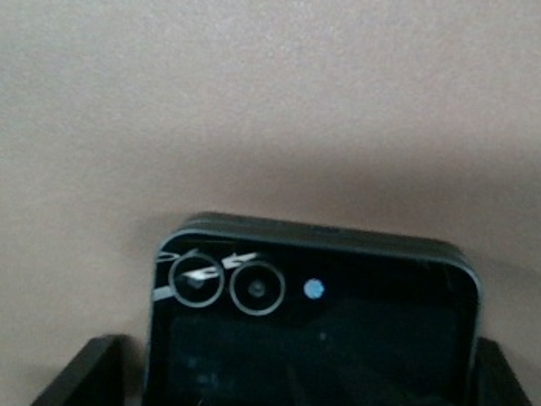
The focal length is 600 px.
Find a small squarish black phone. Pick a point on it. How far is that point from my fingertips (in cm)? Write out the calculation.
Where the fingertips would meet: pixel (299, 357), depth ≈ 16.4 cm
Small squarish black phone: pixel (312, 352), depth ≈ 13.1 cm
Forward = object depth - fingertip depth = 13.1 - 16.4 = -3.3 cm
Right of the fingertips ≈ 0.5 cm
Down from the fingertips ≈ -1.3 cm
Distance = √(forward² + right² + down²) = √((-3.3)² + 0.5² + (-1.3)²) = 3.6 cm
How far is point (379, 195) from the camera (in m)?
0.142
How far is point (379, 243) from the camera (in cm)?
13.5
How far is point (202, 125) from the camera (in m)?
0.142
